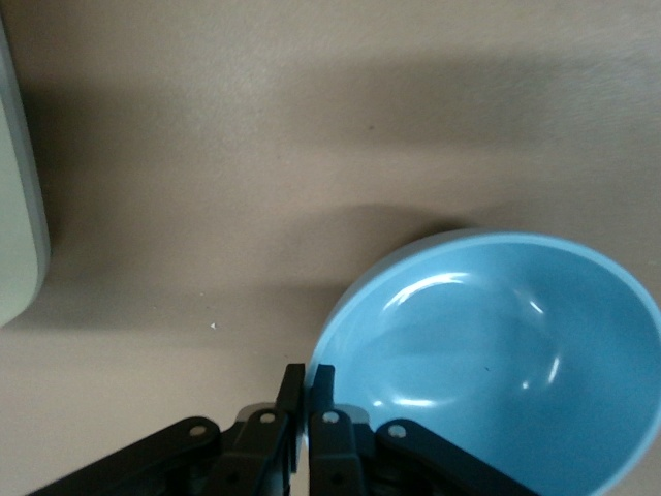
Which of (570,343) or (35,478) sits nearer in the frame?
(570,343)

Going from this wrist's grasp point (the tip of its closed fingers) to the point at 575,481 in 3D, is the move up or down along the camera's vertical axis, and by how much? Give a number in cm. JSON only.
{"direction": "down", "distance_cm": 2.7}

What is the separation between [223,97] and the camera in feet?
0.525

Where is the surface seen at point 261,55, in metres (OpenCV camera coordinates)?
(-0.028, -0.076, 0.154)

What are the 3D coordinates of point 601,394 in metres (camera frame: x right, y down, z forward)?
(0.107, 0.056, 0.158)

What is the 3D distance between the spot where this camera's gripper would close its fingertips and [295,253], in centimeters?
6.5

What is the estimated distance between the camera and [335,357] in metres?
0.175

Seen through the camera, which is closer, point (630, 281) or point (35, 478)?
point (630, 281)

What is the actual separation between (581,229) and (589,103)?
0.170 ft

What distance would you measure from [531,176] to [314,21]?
10.6 centimetres

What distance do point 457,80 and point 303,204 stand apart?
79 mm

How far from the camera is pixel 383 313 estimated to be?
182 mm

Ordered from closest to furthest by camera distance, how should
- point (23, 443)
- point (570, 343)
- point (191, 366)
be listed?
point (570, 343) < point (191, 366) < point (23, 443)

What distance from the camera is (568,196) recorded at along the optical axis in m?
0.167

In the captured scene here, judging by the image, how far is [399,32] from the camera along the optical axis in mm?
148

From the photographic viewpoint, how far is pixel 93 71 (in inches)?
6.25

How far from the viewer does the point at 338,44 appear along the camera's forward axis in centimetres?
15.1

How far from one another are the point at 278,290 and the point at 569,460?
0.462ft

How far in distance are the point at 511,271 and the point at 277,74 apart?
0.411 feet

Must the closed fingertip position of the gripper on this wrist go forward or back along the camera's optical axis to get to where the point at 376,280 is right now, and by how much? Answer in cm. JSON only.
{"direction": "back", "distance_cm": 2.1}

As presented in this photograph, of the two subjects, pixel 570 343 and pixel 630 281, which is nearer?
pixel 630 281

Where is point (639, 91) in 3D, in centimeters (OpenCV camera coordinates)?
(11.6, -6.1, 15.1)

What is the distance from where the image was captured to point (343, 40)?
15.0 centimetres

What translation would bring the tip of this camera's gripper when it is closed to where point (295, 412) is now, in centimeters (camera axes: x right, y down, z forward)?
(-0.2, -1.0, -3.4)

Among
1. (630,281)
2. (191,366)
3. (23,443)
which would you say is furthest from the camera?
(23,443)

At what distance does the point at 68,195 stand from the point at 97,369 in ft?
0.311

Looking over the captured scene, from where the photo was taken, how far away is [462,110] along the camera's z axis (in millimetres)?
157
